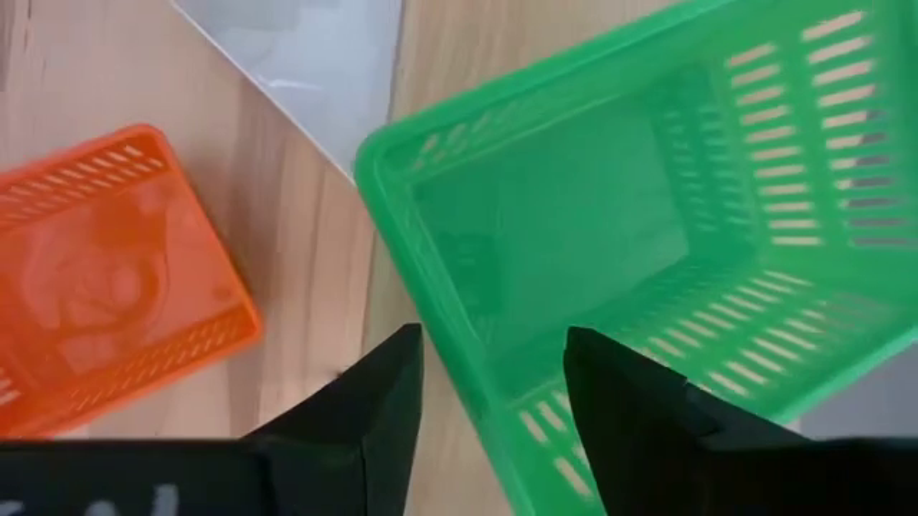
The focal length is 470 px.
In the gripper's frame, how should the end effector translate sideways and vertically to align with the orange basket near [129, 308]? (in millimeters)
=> left by 199 mm, then down by 64 mm
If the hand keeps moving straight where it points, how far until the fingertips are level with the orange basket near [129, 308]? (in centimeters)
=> ~14.3 cm
